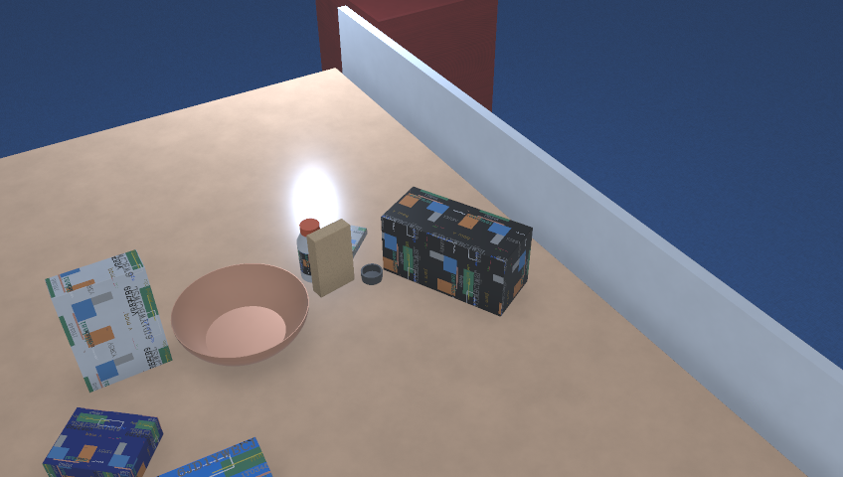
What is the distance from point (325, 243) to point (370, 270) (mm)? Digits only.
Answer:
120
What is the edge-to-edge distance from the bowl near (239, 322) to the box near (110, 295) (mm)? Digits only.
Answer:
11
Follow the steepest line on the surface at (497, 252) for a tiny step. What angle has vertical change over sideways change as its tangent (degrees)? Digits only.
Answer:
1
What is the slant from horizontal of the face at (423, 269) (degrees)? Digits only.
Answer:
90
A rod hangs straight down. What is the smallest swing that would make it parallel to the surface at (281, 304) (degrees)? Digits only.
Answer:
49
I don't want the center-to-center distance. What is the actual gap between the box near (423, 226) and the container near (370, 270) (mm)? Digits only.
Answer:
9
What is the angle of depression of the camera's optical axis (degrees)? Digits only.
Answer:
39
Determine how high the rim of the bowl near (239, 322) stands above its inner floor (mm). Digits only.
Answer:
52
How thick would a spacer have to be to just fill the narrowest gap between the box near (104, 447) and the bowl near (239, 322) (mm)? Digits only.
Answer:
96
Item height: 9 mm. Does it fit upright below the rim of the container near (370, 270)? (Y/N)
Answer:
Y
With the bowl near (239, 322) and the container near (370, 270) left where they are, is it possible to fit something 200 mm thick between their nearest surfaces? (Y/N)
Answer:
N
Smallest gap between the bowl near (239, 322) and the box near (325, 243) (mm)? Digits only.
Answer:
32
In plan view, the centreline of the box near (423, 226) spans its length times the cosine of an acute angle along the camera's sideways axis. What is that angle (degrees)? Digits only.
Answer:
31
